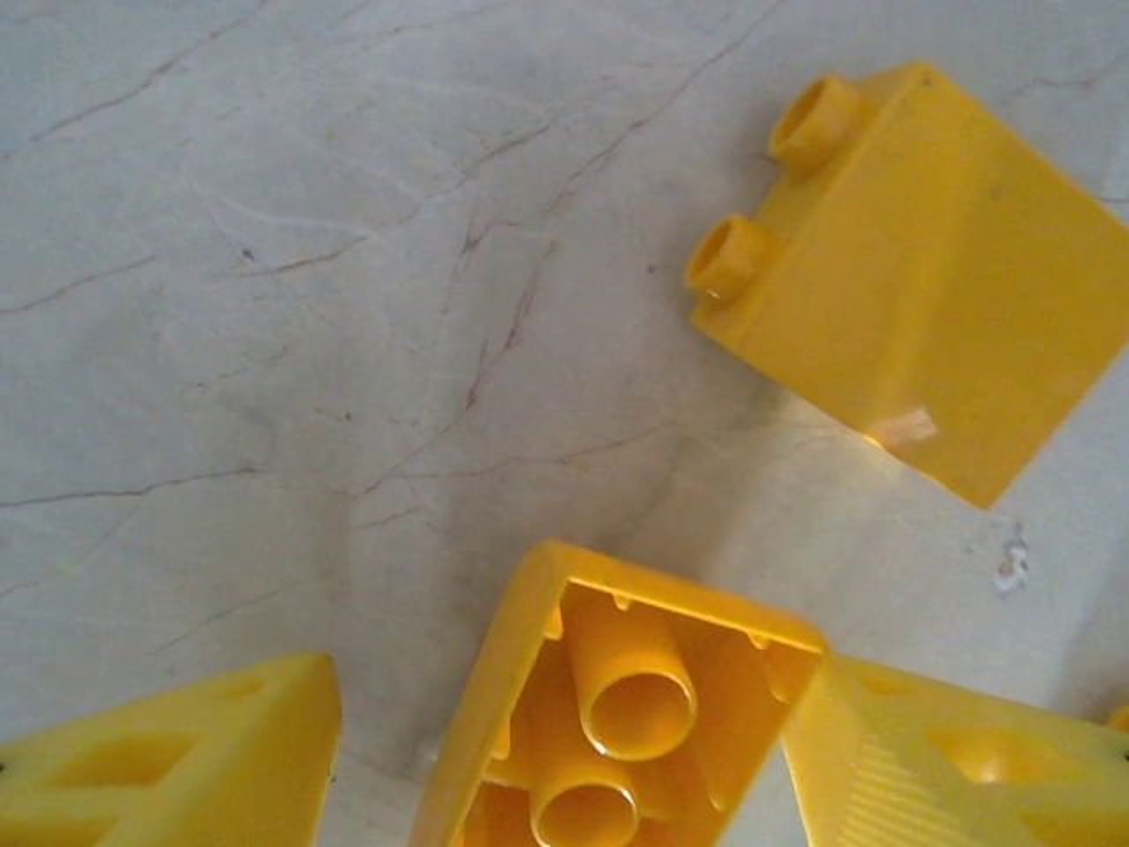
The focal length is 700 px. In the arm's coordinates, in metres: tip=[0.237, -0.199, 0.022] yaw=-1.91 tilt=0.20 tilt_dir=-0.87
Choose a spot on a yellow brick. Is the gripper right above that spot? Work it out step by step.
Yellow brick: at (609, 697)
Going straight down, the gripper lands at: (560, 688)
Error right in the image: about 0.004 m
Error up in the image: about 0.007 m
Image right, in the arm's axes = (cos(yaw), sin(yaw)) = (cos(-1.91), sin(-1.91)) = (-0.333, -0.943)
Image up, in the arm's axes = (-sin(yaw), cos(yaw)) = (0.943, -0.333)
Move = error right * image right + error up * image up = 0.004 * (-0.333, -0.943) + 0.007 * (0.943, -0.333) = (0.005, -0.006) m
Target = tip + move = (0.237, -0.199) + (0.005, -0.006) = (0.242, -0.205) m
Length of the move = sqrt(0.005^2 + (-0.006)^2) = 0.008 m
Lined up (within 0.02 m)? 0.008 < 0.02, so yes
